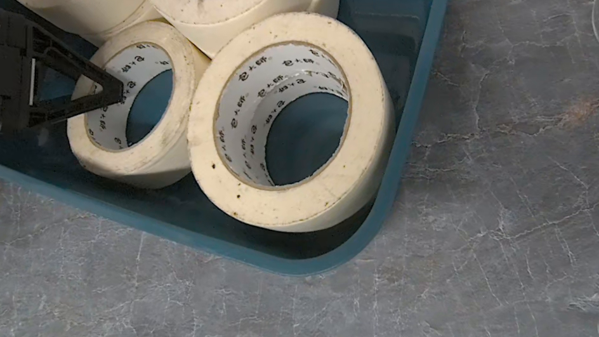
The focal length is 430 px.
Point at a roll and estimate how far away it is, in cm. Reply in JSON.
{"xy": [297, 54], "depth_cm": 25.2}
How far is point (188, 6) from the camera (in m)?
0.266
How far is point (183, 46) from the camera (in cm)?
30.5
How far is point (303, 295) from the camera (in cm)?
28.5
